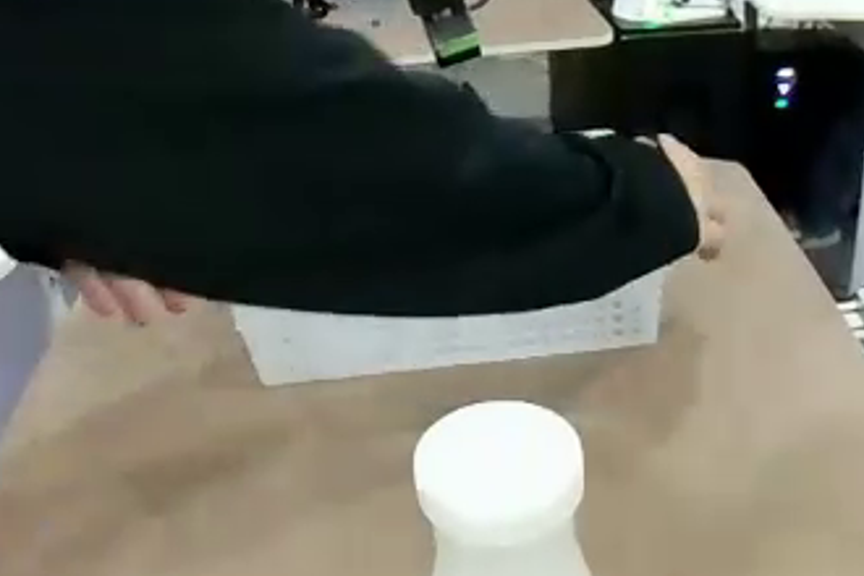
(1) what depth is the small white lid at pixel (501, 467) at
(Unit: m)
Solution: 0.283 m.
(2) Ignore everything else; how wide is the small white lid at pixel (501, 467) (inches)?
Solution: 2.0 in.
